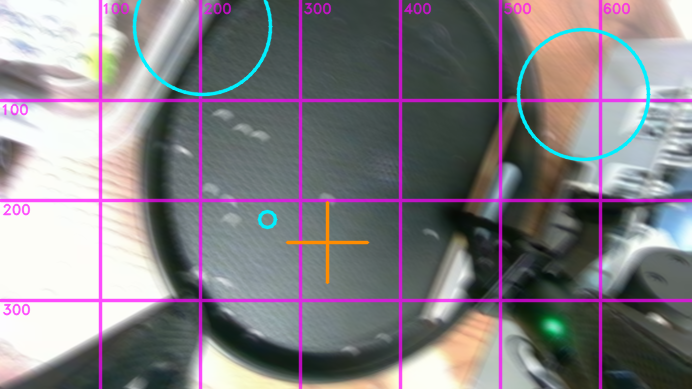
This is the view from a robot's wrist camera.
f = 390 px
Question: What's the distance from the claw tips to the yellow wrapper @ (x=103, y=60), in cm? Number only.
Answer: 18.4

